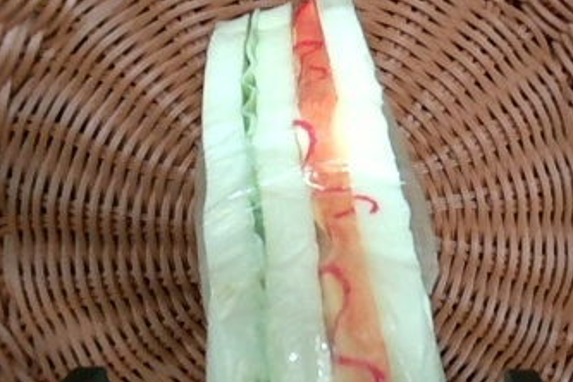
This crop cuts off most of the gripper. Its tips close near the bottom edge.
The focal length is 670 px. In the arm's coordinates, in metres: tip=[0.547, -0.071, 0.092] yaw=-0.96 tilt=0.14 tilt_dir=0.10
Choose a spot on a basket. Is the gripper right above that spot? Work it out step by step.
Basket: at (2, 110)
Going straight down, the gripper lands at: (311, 380)
Error right in the image: about -0.104 m
Error up in the image: about 0.071 m
Image right, in the arm's axes = (cos(yaw), sin(yaw)) = (cos(-0.96), sin(-0.96)) = (0.574, -0.819)
Image up, in the arm's axes = (-sin(yaw), cos(yaw)) = (0.819, 0.574)
Move = error right * image right + error up * image up = -0.104 * (0.574, -0.819) + 0.071 * (0.819, 0.574) = (-0.002, 0.126) m
Goal = tip + move = (0.547, -0.071) + (-0.002, 0.126) = (0.545, 0.055) m
Distance to move = sqrt((-0.002)^2 + 0.126^2) = 0.126 m
Lined up (within 0.02 m)? 0.126 >= 0.02, so no
